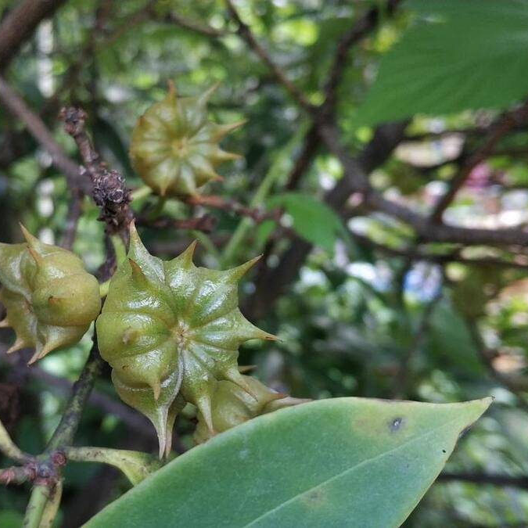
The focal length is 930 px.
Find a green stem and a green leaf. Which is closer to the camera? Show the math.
Green stem: pixel (260, 199), depth ~ 27.8 cm
Green leaf: pixel (303, 468), depth ~ 14.9 cm
Depths: 14.9 < 27.8
Closer to the camera: green leaf
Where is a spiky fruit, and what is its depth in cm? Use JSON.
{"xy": [171, 335], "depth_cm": 16.7}
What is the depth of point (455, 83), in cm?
26.8
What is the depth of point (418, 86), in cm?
27.3
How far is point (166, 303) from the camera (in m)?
0.165
